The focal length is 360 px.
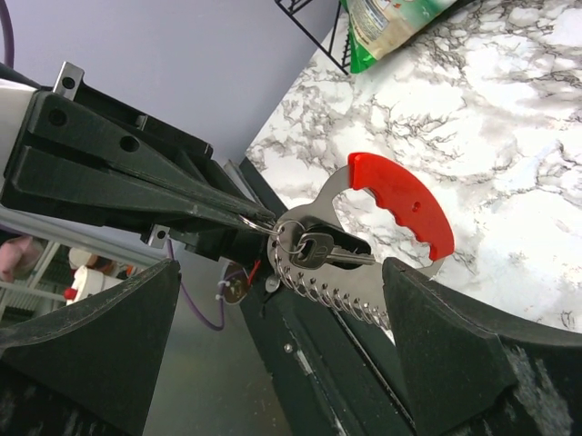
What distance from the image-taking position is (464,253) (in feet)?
1.142

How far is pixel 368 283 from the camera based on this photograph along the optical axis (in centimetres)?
21.2

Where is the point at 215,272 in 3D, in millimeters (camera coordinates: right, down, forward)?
(-147, 99, 668)

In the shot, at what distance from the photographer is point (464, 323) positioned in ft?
0.262

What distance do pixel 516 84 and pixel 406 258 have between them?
0.219 metres

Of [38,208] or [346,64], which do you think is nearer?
[38,208]

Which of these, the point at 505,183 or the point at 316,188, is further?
the point at 316,188

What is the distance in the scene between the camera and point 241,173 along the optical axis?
0.756 meters

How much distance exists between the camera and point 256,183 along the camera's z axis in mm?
692

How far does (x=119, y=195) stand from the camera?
0.590 feet

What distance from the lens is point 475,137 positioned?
38.8 cm

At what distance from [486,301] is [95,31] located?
0.691 metres

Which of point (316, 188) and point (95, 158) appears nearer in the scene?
point (95, 158)

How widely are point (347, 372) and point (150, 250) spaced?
59.5 centimetres

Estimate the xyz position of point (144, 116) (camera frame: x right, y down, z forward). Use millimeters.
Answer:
(-89, -61, 211)

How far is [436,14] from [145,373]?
53.6 centimetres

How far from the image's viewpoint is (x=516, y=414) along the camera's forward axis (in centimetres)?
6.3

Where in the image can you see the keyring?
[316, 251]
